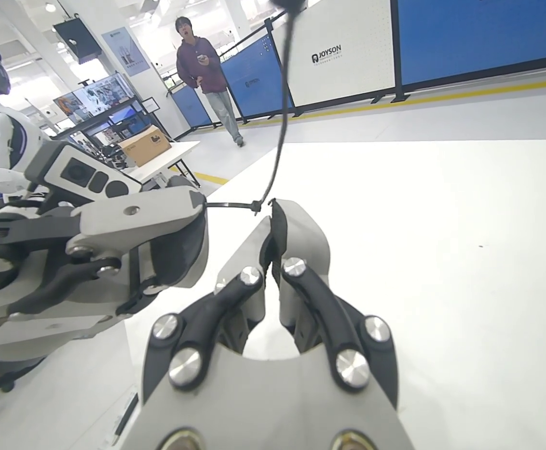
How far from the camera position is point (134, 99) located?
187.6 centimetres

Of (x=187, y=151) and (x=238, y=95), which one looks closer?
(x=187, y=151)

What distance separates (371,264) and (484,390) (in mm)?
132

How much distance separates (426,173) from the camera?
0.33 metres

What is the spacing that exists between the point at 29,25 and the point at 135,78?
1605 mm

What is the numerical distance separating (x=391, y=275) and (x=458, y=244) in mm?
79

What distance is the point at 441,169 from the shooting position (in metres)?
0.32

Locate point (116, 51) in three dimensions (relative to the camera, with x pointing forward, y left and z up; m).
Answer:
(3.818, 2.796, 3.135)

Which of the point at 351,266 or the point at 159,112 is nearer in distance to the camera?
the point at 351,266

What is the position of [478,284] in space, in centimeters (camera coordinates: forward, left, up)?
(20.1, -19.4, -5.6)

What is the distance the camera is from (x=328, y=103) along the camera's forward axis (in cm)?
254.3

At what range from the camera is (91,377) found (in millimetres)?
1212

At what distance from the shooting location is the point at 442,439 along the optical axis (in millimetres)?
145

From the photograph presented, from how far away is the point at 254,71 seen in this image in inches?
114.99

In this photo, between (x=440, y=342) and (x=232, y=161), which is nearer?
(x=440, y=342)

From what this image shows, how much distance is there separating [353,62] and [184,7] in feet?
13.68

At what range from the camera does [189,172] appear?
220.5cm
